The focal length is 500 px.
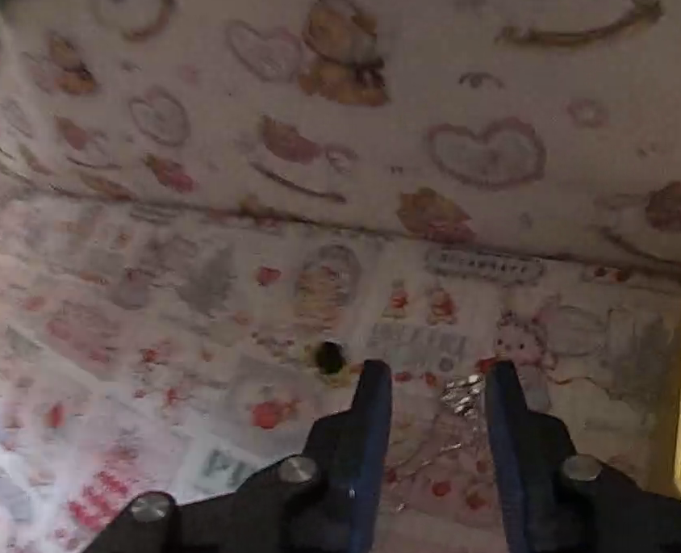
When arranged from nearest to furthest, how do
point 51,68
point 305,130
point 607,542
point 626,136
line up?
1. point 607,542
2. point 626,136
3. point 305,130
4. point 51,68

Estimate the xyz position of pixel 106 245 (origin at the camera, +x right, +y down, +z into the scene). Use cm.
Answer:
(-13.1, -1.5, 25.3)

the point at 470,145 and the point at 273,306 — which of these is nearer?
the point at 470,145

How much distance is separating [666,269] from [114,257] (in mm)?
254

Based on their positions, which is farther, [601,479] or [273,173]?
[273,173]

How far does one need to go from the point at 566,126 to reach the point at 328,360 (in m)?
0.110

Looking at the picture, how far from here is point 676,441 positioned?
0.086 m

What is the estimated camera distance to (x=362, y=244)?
0.198 meters

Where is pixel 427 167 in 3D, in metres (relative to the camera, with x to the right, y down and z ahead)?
(0.027, -0.035, 0.154)

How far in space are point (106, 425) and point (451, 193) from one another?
0.556 feet

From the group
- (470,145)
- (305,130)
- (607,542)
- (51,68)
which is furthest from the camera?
(51,68)

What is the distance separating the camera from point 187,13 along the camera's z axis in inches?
5.25

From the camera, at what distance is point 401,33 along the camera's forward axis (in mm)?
113

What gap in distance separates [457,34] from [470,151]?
0.132 ft

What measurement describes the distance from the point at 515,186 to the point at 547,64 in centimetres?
4.7

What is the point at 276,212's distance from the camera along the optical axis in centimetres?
21.9

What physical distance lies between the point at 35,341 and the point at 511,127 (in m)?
0.250

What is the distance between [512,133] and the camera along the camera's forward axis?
127 millimetres

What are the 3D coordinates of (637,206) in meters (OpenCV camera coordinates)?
(0.089, -0.021, 0.128)

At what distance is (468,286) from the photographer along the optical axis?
17.2 centimetres

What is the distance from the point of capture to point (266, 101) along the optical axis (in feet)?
0.513

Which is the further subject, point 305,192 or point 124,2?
point 305,192

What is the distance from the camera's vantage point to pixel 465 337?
0.162 metres
